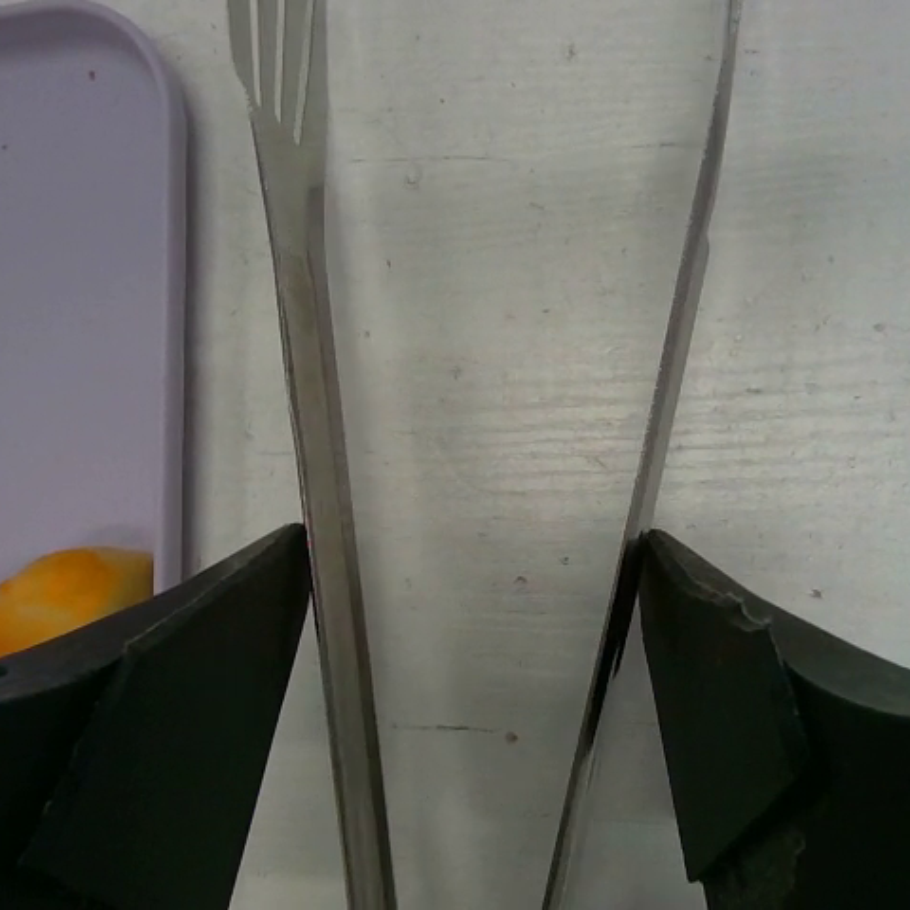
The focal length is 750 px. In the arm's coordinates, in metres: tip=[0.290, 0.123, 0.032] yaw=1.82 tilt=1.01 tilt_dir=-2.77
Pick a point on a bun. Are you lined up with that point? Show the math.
Bun: at (67, 588)
Going straight down, the gripper lands at: (491, 549)
Offset right in the picture ≈ -0.090 m
Offset up in the picture ≈ -0.010 m
Picture right, in the arm's axes = (cos(yaw), sin(yaw)) = (cos(1.82), sin(1.82)) = (-0.247, 0.969)
Picture up, in the arm's axes = (-sin(yaw), cos(yaw)) = (-0.969, -0.247)
Move = offset right × picture right + offset up × picture up = -0.090 × (-0.247, 0.969) + (-0.010) × (-0.969, -0.247) = (0.032, -0.085) m
New position = tip + move = (0.290, 0.123) + (0.032, -0.085) = (0.322, 0.038) m
Distance to move = √(0.032² + (-0.085)²) = 0.091 m
Lined up (within 0.02 m)? 0.091 ≥ 0.02, so no
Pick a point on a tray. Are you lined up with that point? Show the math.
Tray: at (40, 137)
Going straight down, the gripper lands at: (491, 549)
Offset right in the picture ≈ -0.122 m
Offset up in the picture ≈ 0.106 m
Picture right, in the arm's axes = (cos(yaw), sin(yaw)) = (cos(1.82), sin(1.82)) = (-0.247, 0.969)
Picture up, in the arm's axes = (-sin(yaw), cos(yaw)) = (-0.969, -0.247)
Move = offset right × picture right + offset up × picture up = -0.122 × (-0.247, 0.969) + 0.106 × (-0.969, -0.247) = (-0.073, -0.144) m
New position = tip + move = (0.290, 0.123) + (-0.073, -0.144) = (0.217, -0.021) m
Distance to move = √((-0.073)² + (-0.144)²) = 0.161 m
Lined up (within 0.02 m)? 0.161 ≥ 0.02, so no
